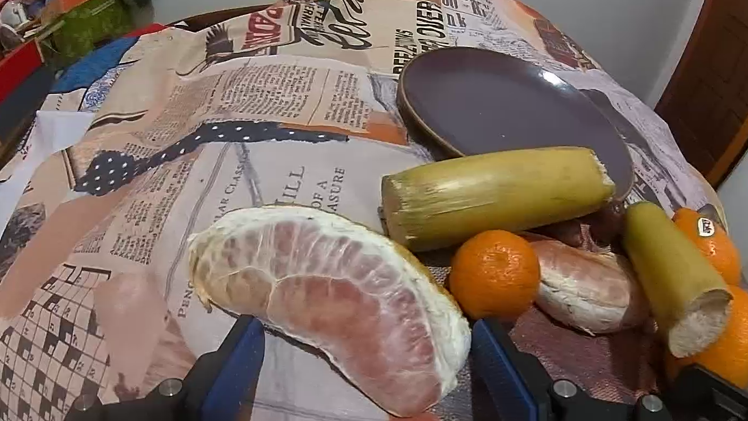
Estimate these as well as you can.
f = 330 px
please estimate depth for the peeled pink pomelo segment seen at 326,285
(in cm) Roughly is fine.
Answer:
11 centimeters
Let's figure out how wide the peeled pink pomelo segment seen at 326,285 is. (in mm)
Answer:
46 millimeters
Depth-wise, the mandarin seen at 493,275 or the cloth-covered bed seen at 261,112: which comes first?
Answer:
the mandarin
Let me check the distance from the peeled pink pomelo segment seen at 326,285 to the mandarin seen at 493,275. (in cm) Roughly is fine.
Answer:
6 centimeters
